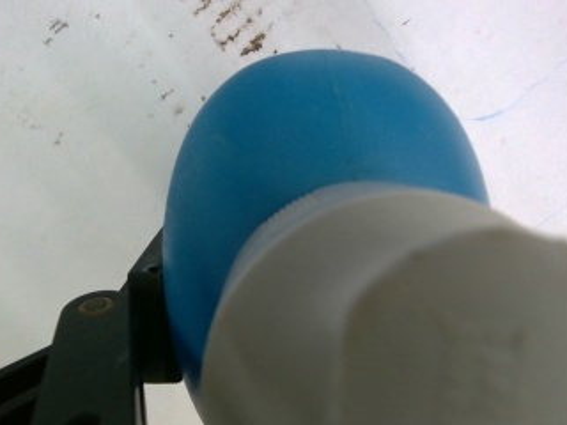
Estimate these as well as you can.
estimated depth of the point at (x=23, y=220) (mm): 214
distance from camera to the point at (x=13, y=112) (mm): 204
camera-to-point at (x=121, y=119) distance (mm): 209
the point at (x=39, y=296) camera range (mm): 222
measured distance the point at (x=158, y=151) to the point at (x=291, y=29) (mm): 99
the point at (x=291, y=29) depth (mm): 209
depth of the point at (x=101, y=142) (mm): 211
